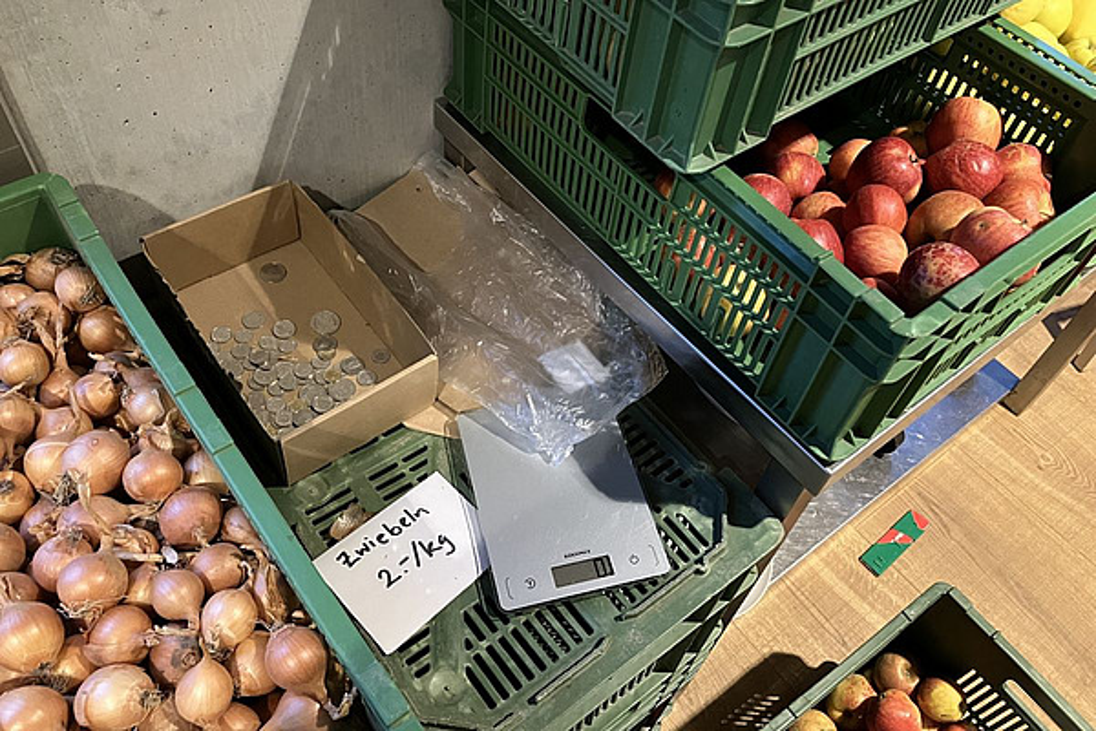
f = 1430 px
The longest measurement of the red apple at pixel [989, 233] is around 0.2 feet.
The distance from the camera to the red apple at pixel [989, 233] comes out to 4.4 feet.
